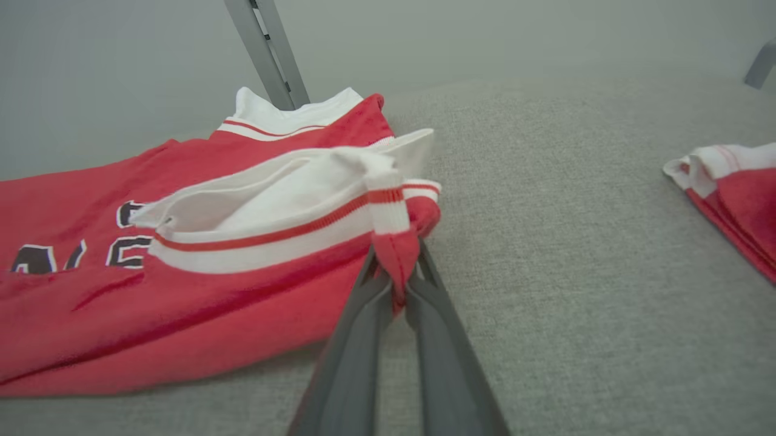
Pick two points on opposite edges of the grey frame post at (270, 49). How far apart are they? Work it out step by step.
Actual span ≈ 8.1 cm
Endpoints: (250, 59), (288, 41)
Span in pixels = sqrt((288 - 250)^2 + (59 - 41)^2) = 42 px
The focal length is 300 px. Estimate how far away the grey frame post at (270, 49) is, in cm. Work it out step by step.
Distance from the camera = focal length * actual span / span in pixels = 300 * 8.1 / 42 = 57.9 cm
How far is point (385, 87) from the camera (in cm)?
59.8
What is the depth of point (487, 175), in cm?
18.3
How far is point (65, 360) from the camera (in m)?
0.125
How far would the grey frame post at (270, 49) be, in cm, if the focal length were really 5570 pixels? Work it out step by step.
Distance from the camera = focal length * actual span / span in pixels = 5570 * 8.1 / 42 = 1074.2 cm
